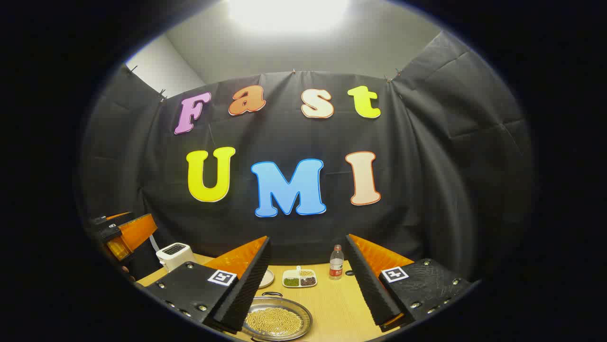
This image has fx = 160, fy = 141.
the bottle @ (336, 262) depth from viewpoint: 21 in
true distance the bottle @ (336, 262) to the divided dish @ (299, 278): 8 in
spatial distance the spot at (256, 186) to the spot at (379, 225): 26 in
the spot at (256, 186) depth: 27 in
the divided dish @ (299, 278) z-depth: 22 in
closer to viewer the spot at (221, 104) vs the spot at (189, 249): the spot at (189, 249)
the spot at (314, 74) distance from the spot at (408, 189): 35 in
